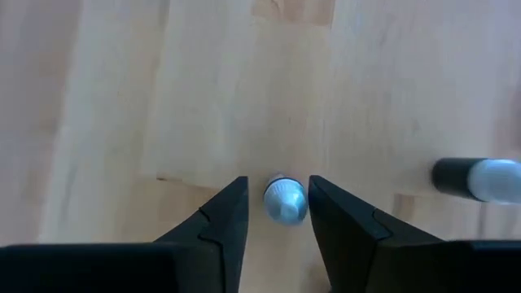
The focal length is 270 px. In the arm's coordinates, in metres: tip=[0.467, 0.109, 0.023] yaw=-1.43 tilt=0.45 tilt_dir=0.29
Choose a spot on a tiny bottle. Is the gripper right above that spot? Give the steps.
Tiny bottle: at (286, 198)
Going straight down, the gripper lands at: (283, 190)
Offset right in the picture ≈ 0.001 m
Offset up in the picture ≈ -0.002 m
Picture right, in the arm's axes = (cos(yaw), sin(yaw)) = (cos(-1.43), sin(-1.43)) = (0.140, -0.990)
Picture up, in the arm's axes = (-sin(yaw), cos(yaw)) = (0.990, 0.140)
Move = offset right · picture right + offset up · picture up = 0.001 · (0.140, -0.990) + (-0.002) · (0.990, 0.140) = (-0.002, -0.001) m
Goal = tip + move = (0.467, 0.109) + (-0.002, -0.001) = (0.465, 0.108) m
Length of the move = √((-0.002)² + (-0.001)²) = 0.002 m
Lined up (within 0.02 m)? 0.002 < 0.02, so yes
